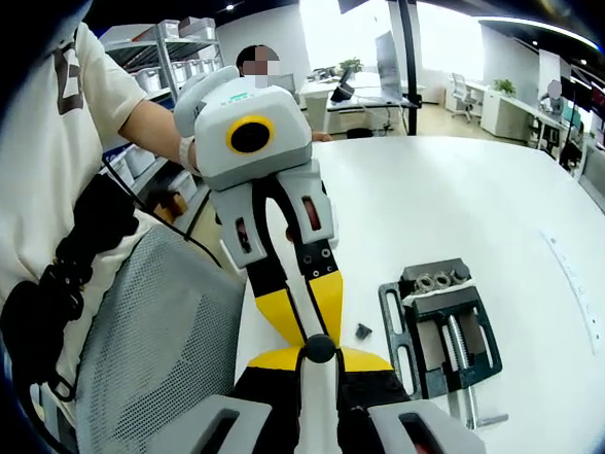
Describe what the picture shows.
In a bright office, a handheld gripper device faces the camera over a table with a metal vise on it, while a person stands at the left and shelves and desks fill the background.
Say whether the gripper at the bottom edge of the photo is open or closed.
The gripper is closed, with its tips brought together at a small dark round object.
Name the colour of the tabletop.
The tabletop is white.
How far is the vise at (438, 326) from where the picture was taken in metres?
~0.185 m
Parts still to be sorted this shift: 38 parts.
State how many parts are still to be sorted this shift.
There are 38 parts still to be sorted.
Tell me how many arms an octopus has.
An octopus has eight arms.
